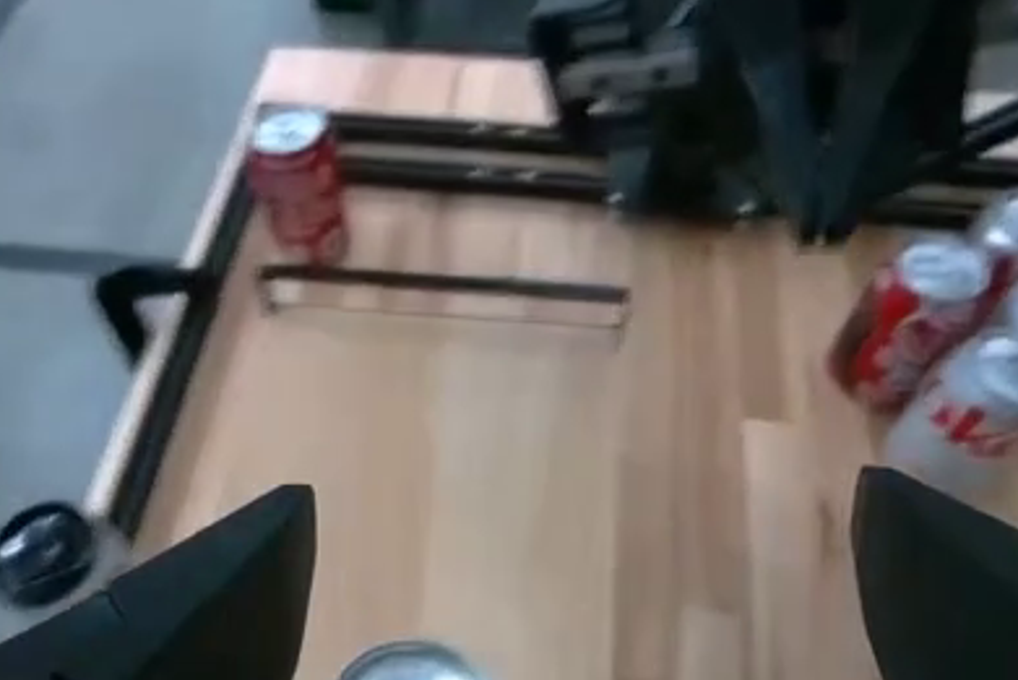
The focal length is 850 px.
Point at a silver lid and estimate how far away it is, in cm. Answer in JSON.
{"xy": [290, 131], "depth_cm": 60.8}
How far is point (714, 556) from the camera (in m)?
0.556
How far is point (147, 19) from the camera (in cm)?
232.7
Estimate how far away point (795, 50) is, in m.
0.229
